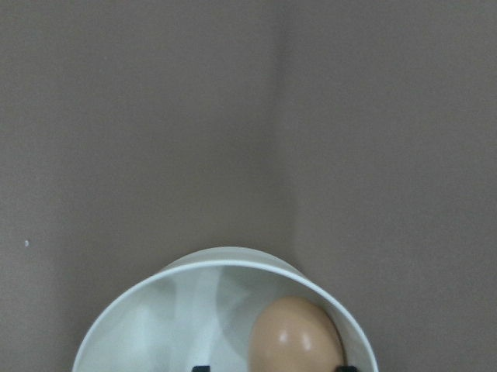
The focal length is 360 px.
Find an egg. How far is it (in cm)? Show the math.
Pixel: (293, 337)
Opposite edges: (251, 334), (337, 334)
Apparent span = 337 - 251 = 86 px
Real span ~ 3.7 cm
Depth = focal length * real span / apparent span = 360 * 3.7 / 86 = 15.5 cm
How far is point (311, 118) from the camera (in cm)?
16.4
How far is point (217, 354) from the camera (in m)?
0.186
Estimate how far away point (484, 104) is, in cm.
16.4
